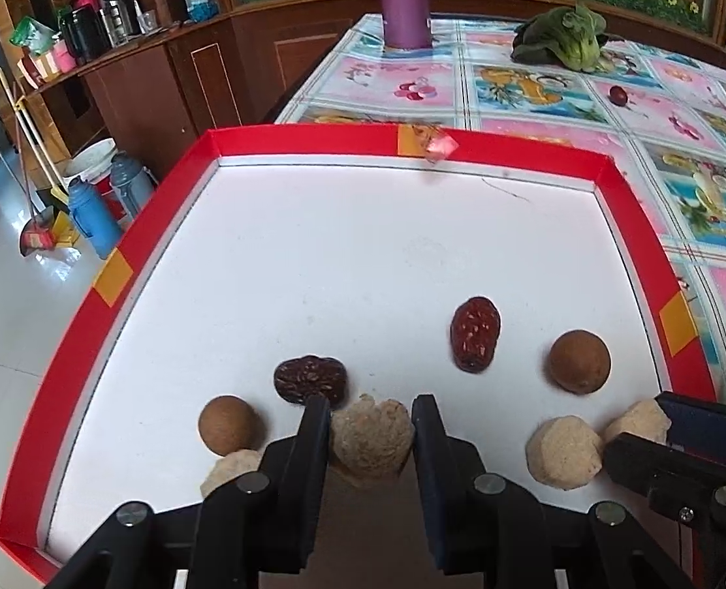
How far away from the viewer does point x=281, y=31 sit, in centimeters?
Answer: 112.1 cm.
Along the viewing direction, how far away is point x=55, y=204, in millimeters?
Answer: 1593 mm.
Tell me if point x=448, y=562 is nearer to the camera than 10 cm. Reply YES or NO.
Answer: YES.
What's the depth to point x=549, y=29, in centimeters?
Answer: 33.7 cm.
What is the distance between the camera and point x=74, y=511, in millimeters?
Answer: 115 mm.
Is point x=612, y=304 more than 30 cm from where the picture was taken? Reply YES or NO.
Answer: NO.
